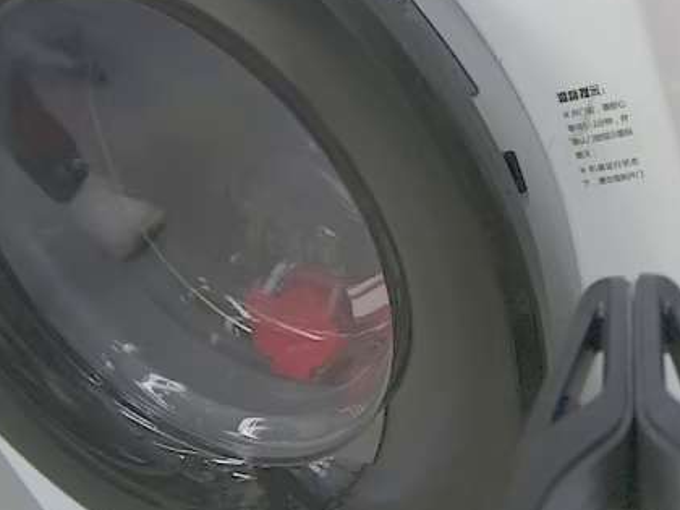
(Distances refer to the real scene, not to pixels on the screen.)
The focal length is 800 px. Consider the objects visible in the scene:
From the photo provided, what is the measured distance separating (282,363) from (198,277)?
0.257 ft

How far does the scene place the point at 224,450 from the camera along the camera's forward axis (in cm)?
57.5

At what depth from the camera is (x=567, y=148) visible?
332 mm

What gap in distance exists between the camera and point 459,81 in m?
0.314

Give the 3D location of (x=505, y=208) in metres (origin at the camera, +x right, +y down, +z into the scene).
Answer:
(0.064, -0.019, 0.317)

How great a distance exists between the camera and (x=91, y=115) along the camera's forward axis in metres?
0.518

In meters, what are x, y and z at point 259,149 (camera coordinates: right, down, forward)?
(-0.041, -0.058, 0.472)

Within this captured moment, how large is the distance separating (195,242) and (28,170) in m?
0.105

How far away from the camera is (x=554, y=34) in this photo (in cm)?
31.1

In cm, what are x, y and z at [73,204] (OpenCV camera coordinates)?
(-15.9, -3.2, 57.3)

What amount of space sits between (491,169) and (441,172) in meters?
0.020

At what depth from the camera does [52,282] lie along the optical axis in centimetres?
59.9

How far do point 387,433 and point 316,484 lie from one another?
0.282 feet

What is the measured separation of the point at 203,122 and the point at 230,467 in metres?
0.227

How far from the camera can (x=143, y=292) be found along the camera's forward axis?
1.991 ft

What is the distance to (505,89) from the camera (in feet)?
1.118

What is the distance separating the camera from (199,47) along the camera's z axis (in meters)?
0.436
